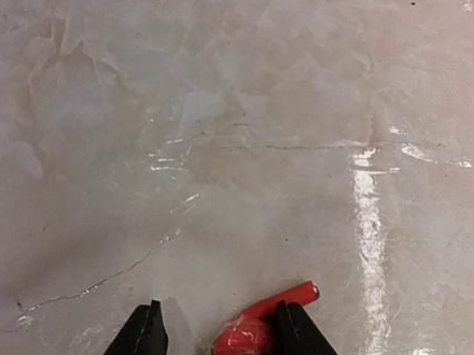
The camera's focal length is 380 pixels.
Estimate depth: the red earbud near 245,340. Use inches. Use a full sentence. In camera coordinates, the red earbud near 245,340 has a depth of 3.5 in.
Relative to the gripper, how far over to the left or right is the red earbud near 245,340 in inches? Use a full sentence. Taken left-right from the claw, the red earbud near 245,340 is located 0.3 in right.
